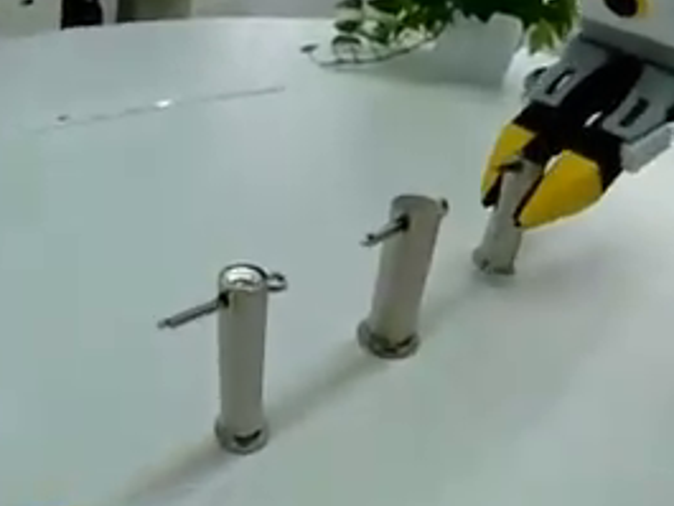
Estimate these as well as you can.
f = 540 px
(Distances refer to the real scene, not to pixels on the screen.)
[INFO] distance the spot at 49,3 to the spot at 87,420: 2889 mm.
[INFO] range to the spot at 49,3: 2283 mm.
[INFO] camera depth of the spot at 453,458: 174 mm.
[INFO] the spot at 565,392–the spot at 410,29 distance: 688 mm.
[INFO] the spot at 410,29 camera distance: 768 mm.
[INFO] the spot at 87,420 camera distance: 164 mm.
[INFO] the spot at 453,458 distance from the spot at 426,108: 504 mm.
